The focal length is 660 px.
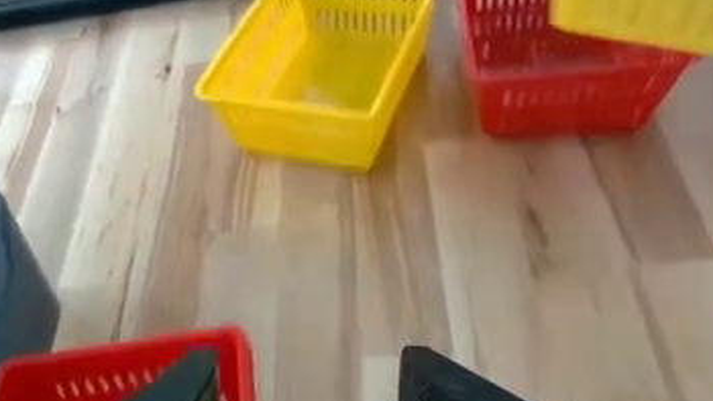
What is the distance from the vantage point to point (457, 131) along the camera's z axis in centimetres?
41.9

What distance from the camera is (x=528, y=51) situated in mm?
462

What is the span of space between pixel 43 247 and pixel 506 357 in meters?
0.277

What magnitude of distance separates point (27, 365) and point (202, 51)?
0.303m

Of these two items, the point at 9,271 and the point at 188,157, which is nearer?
the point at 9,271

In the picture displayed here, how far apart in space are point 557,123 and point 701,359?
0.149 metres

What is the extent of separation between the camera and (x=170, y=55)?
50.4 centimetres

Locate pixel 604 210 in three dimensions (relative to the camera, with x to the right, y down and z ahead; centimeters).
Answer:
(12.7, 0.7, 36.8)

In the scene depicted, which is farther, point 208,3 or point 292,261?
point 208,3

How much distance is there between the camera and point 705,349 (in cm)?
31.2

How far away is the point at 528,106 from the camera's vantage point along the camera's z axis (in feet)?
1.259

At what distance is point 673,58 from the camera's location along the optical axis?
35.7 centimetres

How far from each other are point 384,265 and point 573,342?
0.325 feet

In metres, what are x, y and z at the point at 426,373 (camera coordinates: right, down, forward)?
(0.010, 0.025, 0.095)

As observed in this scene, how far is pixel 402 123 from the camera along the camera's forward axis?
1.405 feet

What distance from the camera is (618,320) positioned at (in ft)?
1.066

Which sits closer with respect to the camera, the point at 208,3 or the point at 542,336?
the point at 542,336

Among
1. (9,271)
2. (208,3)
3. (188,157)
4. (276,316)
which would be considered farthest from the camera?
(208,3)

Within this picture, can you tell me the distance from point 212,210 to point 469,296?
15.9 centimetres

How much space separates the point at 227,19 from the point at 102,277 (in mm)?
250

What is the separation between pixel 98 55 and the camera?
51.6 centimetres

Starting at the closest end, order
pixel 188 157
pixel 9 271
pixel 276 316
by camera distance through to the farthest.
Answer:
pixel 9 271 < pixel 276 316 < pixel 188 157

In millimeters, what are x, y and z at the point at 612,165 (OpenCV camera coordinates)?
(138, -18, 389)
